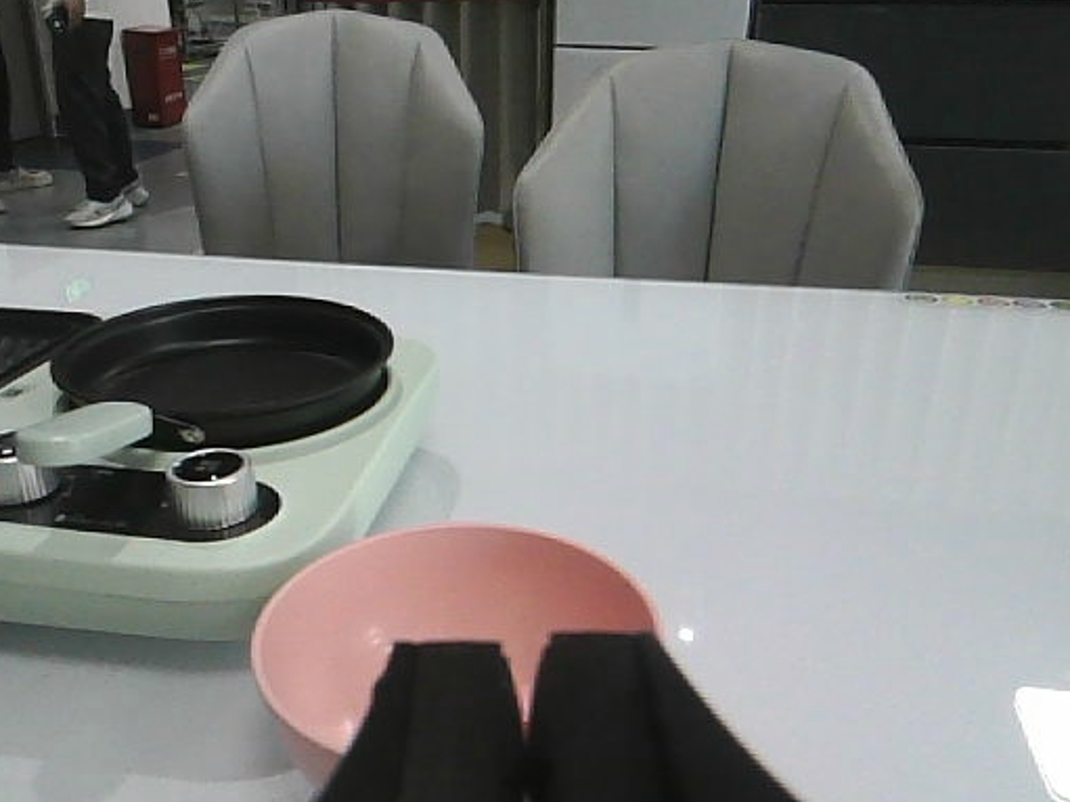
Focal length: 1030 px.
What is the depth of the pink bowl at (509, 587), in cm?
35.7
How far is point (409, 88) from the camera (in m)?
1.705
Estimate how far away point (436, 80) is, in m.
1.679
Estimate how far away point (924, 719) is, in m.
0.385
